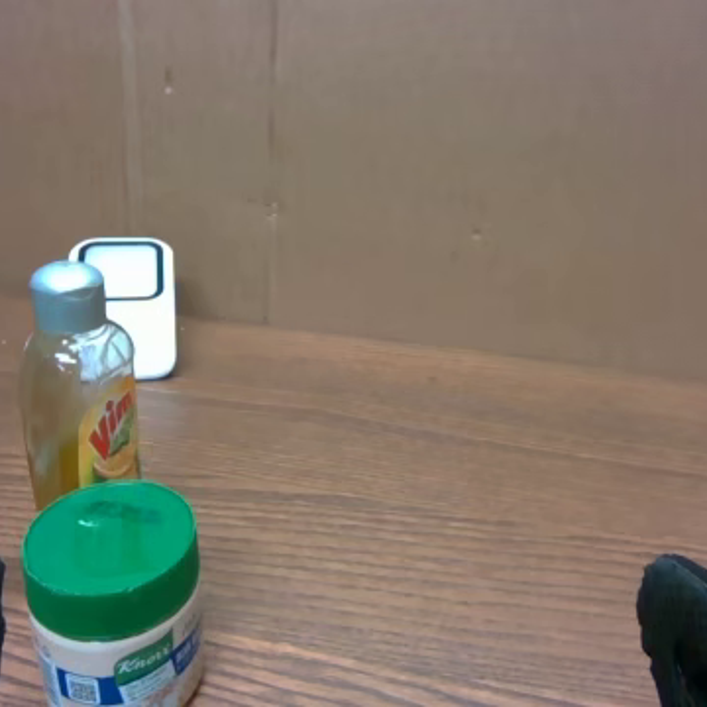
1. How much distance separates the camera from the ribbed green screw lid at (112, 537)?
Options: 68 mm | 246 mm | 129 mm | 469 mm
246 mm
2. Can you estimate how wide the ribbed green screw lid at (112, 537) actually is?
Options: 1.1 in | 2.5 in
2.5 in
